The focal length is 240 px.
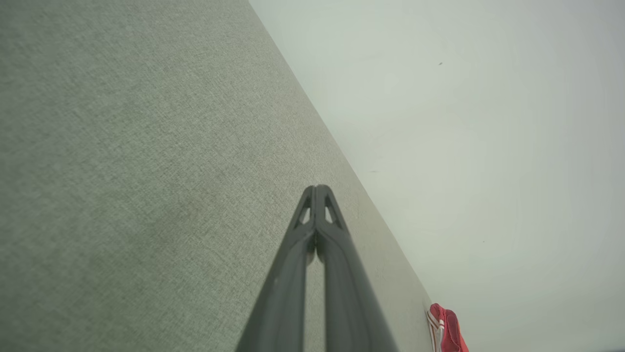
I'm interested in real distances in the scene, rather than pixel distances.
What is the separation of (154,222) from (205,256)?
0.132ft

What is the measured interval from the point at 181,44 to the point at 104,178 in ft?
0.529

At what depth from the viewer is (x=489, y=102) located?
0.509m

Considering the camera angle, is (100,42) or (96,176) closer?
(96,176)

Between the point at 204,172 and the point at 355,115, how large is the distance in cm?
45.7

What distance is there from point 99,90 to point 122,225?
89 mm

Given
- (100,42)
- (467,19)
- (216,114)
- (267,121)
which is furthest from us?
(467,19)

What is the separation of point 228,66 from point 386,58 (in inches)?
14.43

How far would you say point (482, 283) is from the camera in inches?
31.05

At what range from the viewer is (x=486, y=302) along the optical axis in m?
0.826

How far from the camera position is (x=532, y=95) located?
1.588 feet

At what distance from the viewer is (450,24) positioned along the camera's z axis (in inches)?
17.59

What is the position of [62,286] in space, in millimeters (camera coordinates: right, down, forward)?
(-118, 47, 103)

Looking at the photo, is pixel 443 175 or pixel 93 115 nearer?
pixel 93 115

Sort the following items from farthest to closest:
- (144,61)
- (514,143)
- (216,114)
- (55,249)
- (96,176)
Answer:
(514,143)
(216,114)
(144,61)
(96,176)
(55,249)

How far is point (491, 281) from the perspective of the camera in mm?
778

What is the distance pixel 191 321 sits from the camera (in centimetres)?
14.3

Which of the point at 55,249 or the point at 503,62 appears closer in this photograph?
the point at 55,249

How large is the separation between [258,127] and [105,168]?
0.534 feet

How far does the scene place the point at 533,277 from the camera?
732 millimetres

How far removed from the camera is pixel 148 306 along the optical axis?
12.8 centimetres

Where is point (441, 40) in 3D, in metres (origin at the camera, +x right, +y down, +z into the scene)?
(0.259, -0.294, 0.464)

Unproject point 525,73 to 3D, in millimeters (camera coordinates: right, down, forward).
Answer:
(439, -234, 466)
